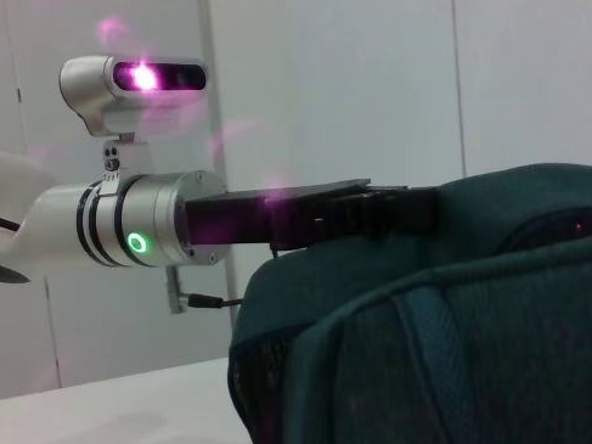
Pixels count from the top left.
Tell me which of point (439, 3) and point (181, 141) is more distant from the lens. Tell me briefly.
point (181, 141)
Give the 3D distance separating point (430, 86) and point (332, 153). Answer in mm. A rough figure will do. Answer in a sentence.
It comes to 237 millimetres.
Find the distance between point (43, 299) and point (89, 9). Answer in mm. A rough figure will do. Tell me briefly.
~545 millimetres
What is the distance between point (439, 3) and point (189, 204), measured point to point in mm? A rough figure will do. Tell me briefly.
Roughly 444 millimetres in a straight line.
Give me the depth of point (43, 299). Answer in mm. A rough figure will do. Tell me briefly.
Somewhere near 1395 millimetres.
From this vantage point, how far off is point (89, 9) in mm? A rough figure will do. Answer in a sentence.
It's 1323 millimetres away.
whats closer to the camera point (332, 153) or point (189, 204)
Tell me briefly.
Should be point (189, 204).
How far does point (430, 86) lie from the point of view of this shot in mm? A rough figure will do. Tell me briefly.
801 millimetres from the camera.
